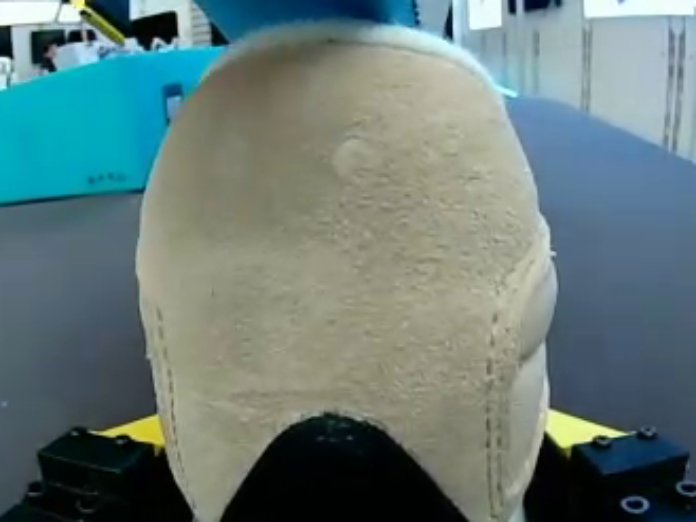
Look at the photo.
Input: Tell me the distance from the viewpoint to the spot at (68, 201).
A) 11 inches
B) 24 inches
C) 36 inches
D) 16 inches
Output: D
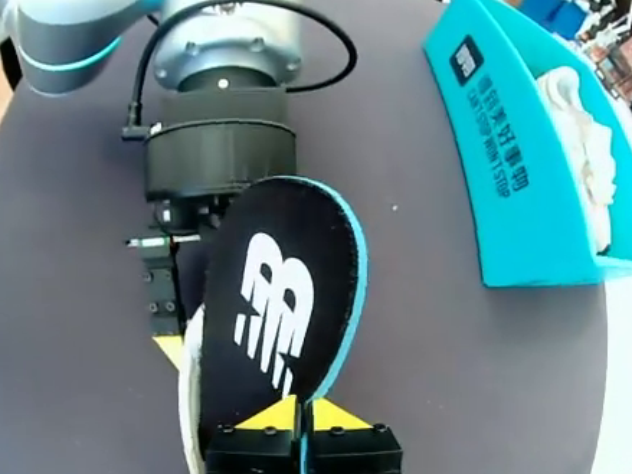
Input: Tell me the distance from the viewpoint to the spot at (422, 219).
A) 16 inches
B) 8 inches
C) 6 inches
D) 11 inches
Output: D
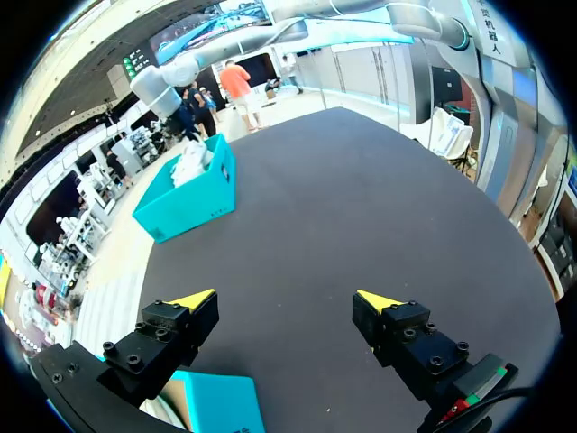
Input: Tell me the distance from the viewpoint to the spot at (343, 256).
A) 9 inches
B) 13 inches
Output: B
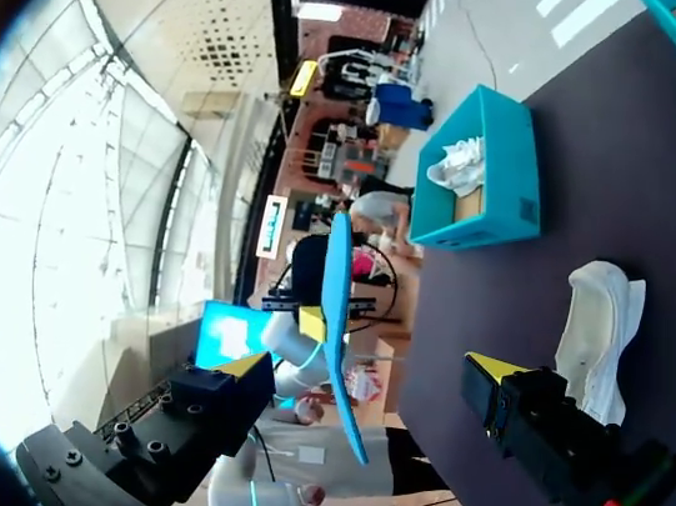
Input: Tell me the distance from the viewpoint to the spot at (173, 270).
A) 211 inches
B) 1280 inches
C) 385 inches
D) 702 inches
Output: A
